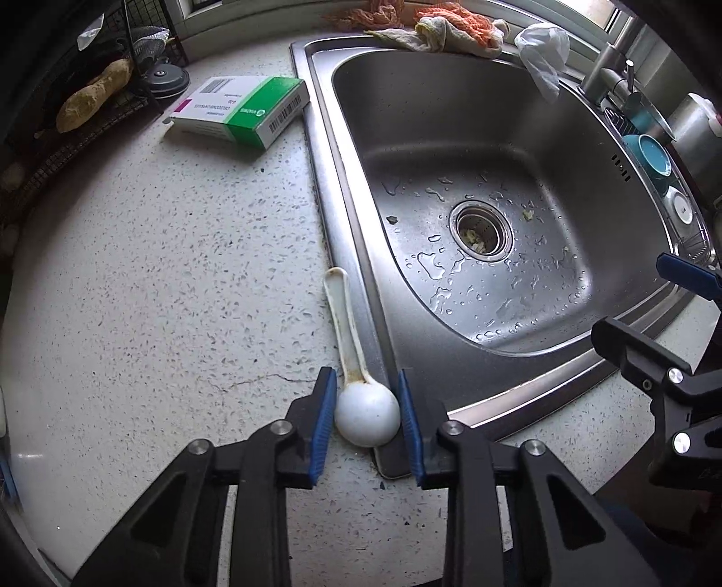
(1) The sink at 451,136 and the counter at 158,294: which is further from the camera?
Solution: The sink
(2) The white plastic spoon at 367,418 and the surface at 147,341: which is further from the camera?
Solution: The surface at 147,341
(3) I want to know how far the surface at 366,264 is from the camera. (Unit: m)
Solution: Around 0.135 metres
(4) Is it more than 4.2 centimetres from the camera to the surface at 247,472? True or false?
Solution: True
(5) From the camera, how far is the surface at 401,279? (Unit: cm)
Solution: Around 13.8 centimetres
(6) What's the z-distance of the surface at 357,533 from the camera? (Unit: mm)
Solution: Around 99 millimetres
